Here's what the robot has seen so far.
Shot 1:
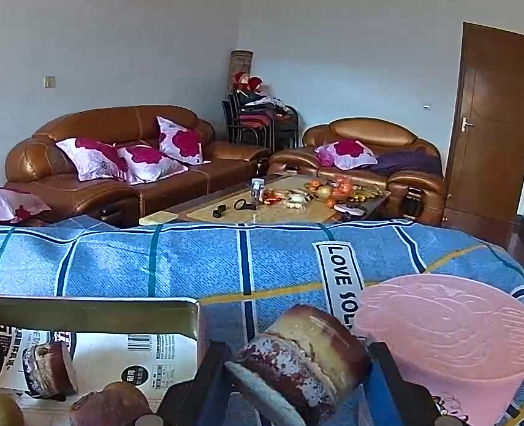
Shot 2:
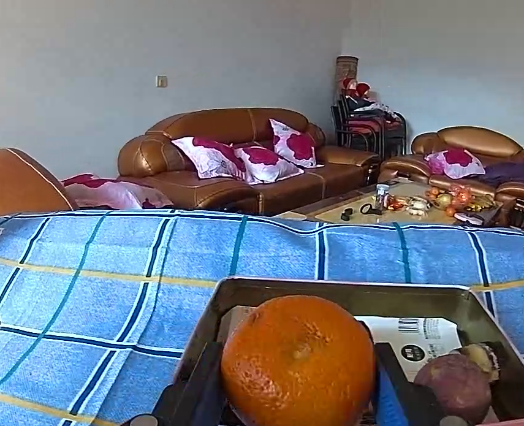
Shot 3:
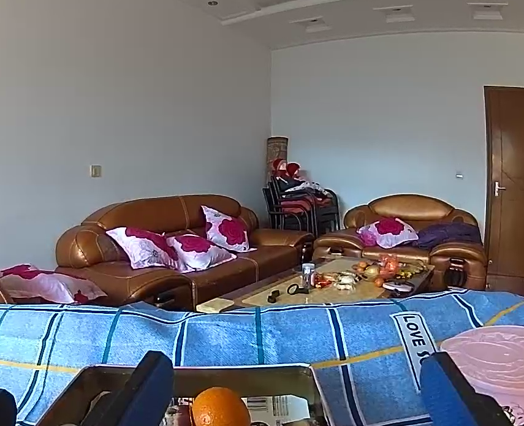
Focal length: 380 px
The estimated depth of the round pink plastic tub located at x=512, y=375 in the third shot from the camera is 0.18 metres.
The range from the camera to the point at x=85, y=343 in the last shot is 0.34 metres.
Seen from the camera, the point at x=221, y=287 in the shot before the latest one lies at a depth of 0.28 metres.
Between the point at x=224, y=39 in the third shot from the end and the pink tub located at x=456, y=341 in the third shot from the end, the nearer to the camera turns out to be the pink tub located at x=456, y=341 in the third shot from the end.
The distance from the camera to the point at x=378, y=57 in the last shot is 4.05 metres.
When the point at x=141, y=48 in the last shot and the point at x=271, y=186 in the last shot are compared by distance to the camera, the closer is the point at x=141, y=48 in the last shot.
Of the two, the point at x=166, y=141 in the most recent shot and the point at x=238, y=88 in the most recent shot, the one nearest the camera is the point at x=166, y=141 in the most recent shot.
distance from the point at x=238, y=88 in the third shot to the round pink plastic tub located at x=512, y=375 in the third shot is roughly 4.27 metres
